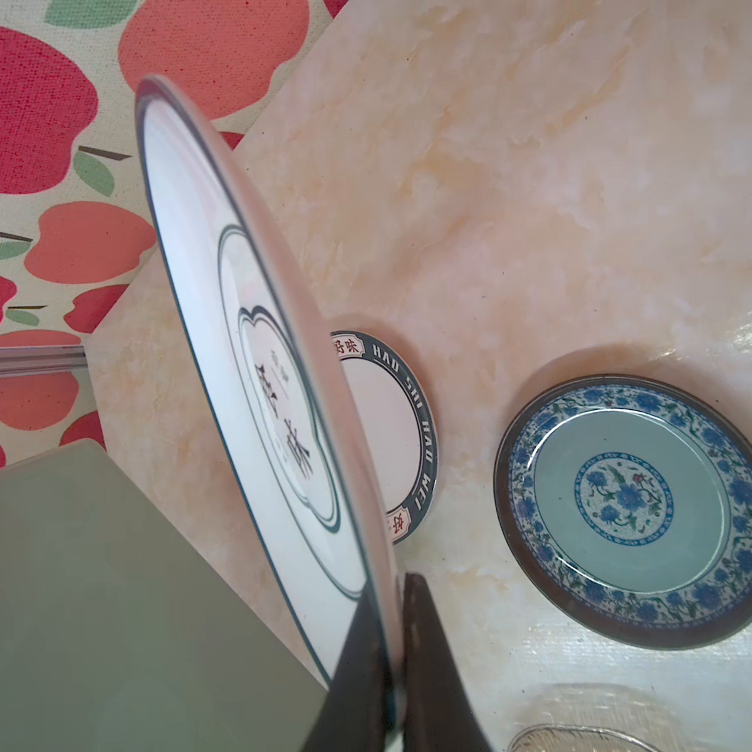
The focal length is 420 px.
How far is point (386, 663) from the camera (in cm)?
7.3
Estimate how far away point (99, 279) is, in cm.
63.7
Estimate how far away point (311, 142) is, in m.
0.404
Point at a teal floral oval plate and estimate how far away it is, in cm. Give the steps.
Location: (638, 507)
Edges: (565, 611), (715, 411)
Apparent span = sqrt((715 - 565)^2 + (611 - 411)^2) = 250 px
Actual span: about 14.8 cm
Depth = focal length * actual span / apparent span = 420 * 14.8 / 250 = 24.9 cm
